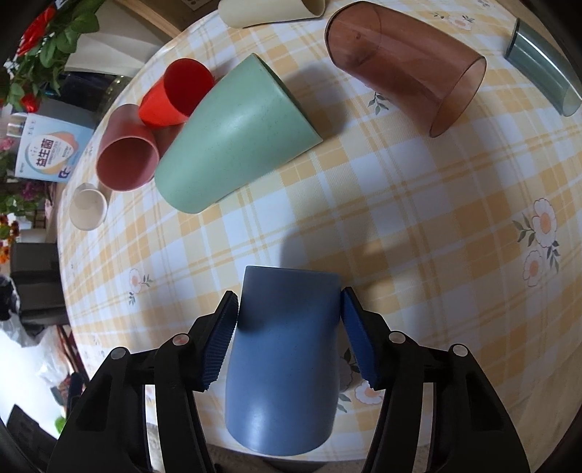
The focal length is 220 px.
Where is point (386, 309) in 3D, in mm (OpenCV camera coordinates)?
(63, 43, 130)

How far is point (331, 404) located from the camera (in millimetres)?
93

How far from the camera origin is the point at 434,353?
0.068 m

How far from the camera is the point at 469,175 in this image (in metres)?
0.109

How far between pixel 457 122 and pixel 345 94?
87mm

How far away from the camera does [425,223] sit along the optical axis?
0.122 m

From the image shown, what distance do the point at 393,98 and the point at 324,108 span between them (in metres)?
0.054

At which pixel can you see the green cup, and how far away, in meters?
(236, 141), 0.107 meters

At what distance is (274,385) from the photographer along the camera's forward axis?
88 mm

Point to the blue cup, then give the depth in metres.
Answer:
(284,360), 0.092 metres

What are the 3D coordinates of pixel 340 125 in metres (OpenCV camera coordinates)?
(0.038, -0.082, 0.141)

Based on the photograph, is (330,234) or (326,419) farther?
(330,234)

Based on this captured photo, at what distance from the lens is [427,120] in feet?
0.302

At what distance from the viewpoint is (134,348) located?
0.746ft

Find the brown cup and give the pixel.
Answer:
(407, 65)

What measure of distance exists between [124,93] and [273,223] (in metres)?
0.398

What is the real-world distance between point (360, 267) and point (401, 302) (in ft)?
0.118

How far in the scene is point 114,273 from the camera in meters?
0.239
